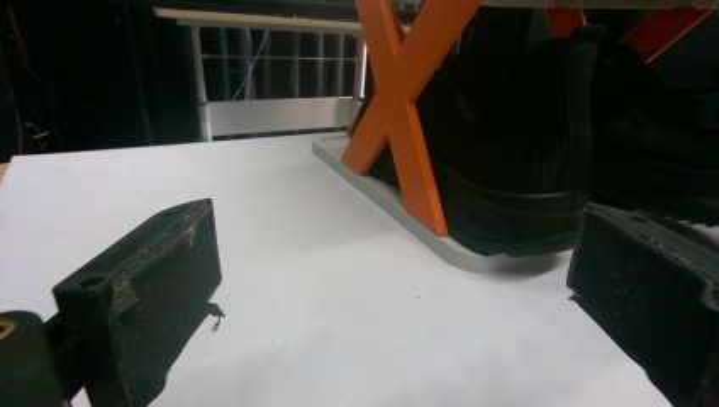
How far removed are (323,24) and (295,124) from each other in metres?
0.56

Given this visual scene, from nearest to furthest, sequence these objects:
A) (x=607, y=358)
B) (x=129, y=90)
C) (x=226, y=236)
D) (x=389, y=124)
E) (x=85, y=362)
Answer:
(x=85, y=362)
(x=607, y=358)
(x=226, y=236)
(x=389, y=124)
(x=129, y=90)

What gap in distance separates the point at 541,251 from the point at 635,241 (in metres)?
0.15

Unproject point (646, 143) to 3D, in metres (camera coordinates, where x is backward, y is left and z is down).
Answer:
(-0.263, -0.207, -0.044)

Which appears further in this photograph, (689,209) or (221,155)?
(221,155)

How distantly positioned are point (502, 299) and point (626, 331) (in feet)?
0.44

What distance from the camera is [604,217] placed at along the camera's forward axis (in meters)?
0.08

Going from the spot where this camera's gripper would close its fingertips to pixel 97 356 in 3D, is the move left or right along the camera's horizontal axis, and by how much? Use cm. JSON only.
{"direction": "left", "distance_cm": 5.2}

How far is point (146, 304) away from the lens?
0.07 meters

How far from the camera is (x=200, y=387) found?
144 mm

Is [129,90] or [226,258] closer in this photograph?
[226,258]

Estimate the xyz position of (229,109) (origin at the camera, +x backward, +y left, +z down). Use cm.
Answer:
(-170.4, 60.3, -43.9)

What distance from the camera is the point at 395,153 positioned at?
26.0cm

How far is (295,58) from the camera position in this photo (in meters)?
2.08

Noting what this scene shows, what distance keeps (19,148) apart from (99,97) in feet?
1.76

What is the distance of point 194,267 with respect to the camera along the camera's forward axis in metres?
0.08

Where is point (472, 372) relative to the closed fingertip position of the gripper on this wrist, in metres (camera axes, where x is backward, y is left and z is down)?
(-0.046, -0.039, 0.066)

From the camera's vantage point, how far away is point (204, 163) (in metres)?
0.35

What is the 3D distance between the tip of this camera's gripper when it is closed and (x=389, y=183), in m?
0.20

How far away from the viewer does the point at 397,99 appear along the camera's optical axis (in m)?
0.25

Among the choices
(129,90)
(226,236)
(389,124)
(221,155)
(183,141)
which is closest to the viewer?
(226,236)

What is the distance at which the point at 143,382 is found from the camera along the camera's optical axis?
0.213ft

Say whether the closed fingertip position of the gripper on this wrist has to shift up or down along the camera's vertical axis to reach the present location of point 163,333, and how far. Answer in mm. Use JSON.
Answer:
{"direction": "down", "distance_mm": 17}

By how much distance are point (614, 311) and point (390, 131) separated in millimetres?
200

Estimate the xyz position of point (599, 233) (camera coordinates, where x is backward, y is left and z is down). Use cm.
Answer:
(-8.2, -5.4, 0.7)

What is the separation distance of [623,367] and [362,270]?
0.443ft

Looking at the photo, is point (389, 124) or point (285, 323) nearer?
point (285, 323)
